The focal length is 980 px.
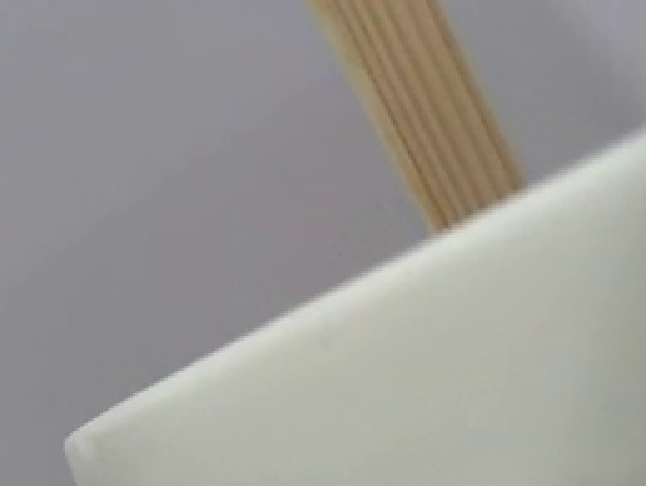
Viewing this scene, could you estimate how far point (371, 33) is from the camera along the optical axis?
0.42m

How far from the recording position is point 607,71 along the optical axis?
677 mm

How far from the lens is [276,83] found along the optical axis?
811mm

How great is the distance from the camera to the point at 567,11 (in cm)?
68.0

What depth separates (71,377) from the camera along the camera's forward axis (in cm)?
75.6

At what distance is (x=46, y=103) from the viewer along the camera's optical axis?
2.431 ft

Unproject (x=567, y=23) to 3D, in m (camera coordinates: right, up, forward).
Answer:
(0.158, 0.141, 0.686)

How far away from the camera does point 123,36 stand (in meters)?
0.76

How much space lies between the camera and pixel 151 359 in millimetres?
780

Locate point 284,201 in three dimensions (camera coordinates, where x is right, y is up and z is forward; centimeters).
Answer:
(-3.3, 3.2, 81.9)

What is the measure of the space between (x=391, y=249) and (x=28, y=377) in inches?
12.77

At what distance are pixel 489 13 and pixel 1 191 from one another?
14.94 inches

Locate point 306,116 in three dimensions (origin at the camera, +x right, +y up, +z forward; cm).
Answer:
(-1.5, 10.1, 82.3)

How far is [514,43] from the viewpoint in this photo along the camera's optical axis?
0.74 meters
